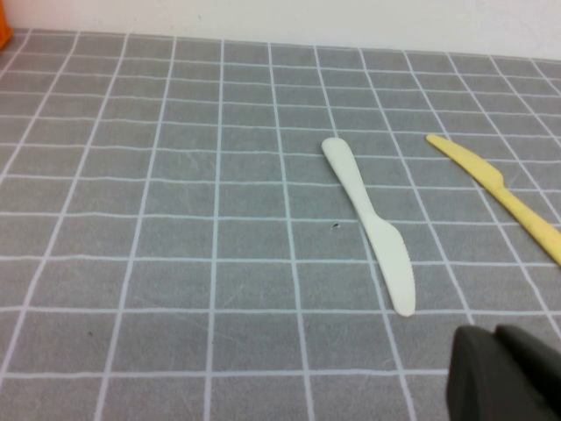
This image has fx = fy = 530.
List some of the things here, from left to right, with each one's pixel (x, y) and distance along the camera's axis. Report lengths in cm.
1. white plastic knife: [388, 246]; 34.8 cm
2. yellow plastic knife: [483, 172]; 41.5 cm

